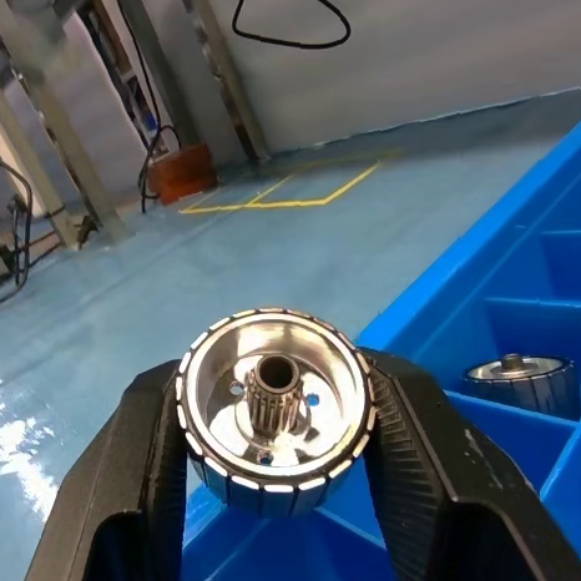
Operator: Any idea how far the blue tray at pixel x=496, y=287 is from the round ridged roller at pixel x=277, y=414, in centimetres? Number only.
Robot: 15.1
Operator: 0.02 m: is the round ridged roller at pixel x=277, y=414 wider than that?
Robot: Yep
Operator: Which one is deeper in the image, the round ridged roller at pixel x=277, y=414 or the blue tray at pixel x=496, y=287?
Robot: blue tray
